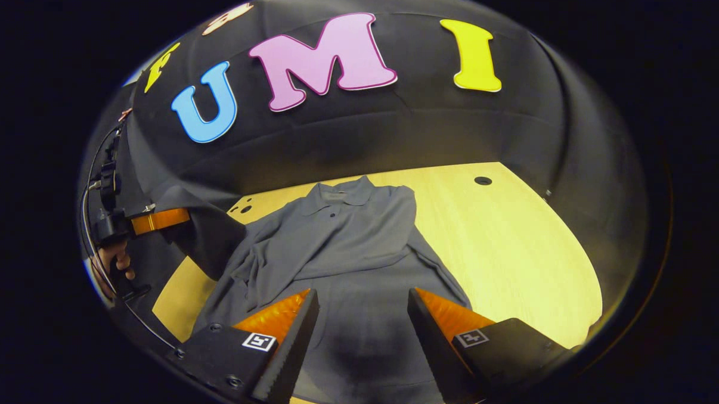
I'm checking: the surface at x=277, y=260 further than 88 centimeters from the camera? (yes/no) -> no
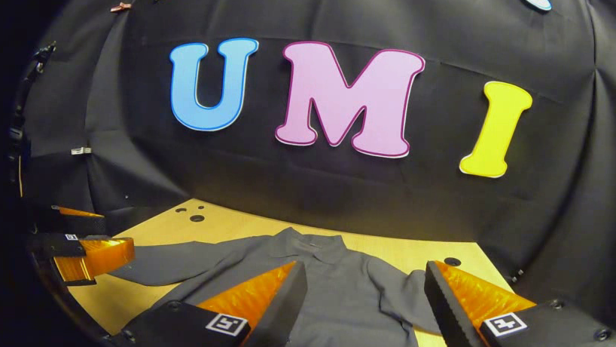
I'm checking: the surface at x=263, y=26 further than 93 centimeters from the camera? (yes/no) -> no
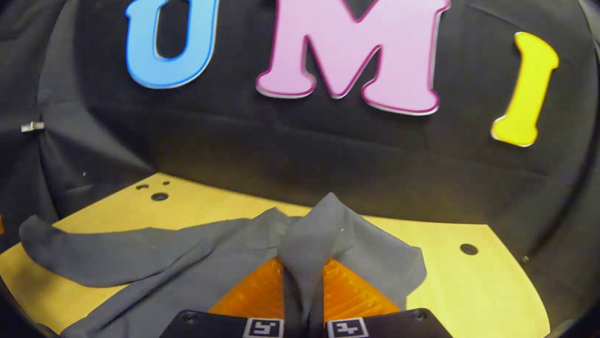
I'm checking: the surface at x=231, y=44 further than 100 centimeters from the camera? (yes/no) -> no
